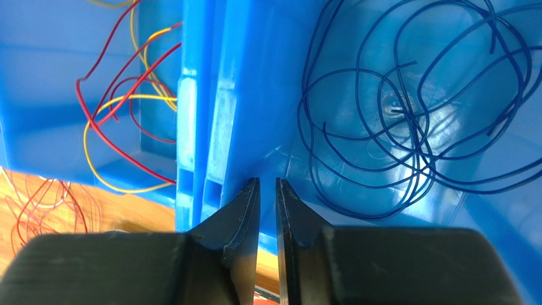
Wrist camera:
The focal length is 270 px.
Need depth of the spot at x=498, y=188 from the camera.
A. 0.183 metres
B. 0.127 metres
A
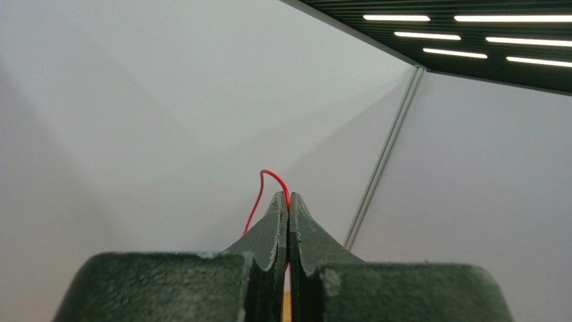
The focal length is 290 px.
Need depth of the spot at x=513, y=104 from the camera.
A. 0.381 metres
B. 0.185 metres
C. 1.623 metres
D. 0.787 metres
D
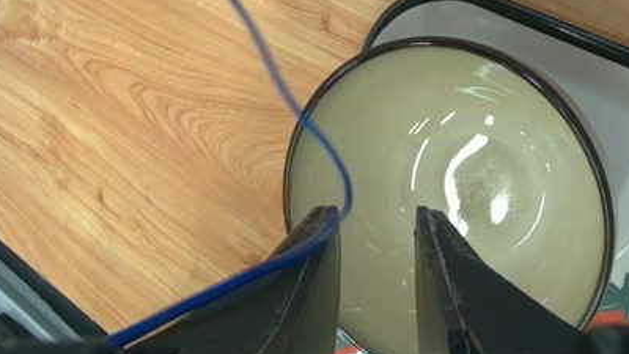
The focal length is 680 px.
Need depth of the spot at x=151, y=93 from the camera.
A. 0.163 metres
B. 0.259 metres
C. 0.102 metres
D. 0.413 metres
D
